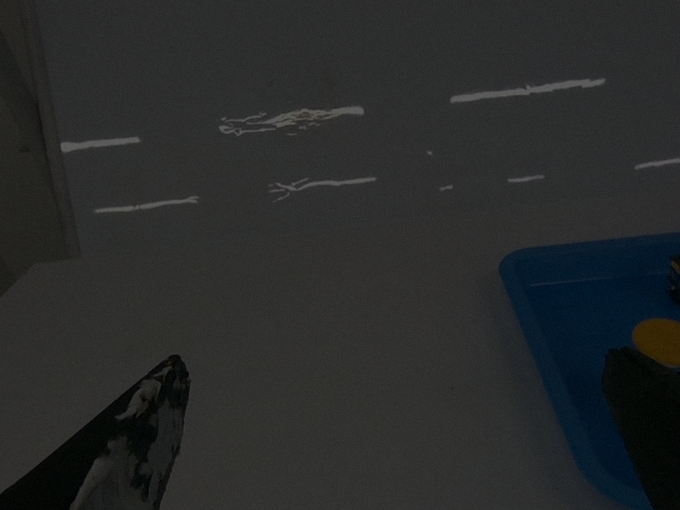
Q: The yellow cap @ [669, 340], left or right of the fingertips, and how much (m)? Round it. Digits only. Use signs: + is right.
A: 0.19
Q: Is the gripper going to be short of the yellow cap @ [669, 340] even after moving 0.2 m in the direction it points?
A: Nope.
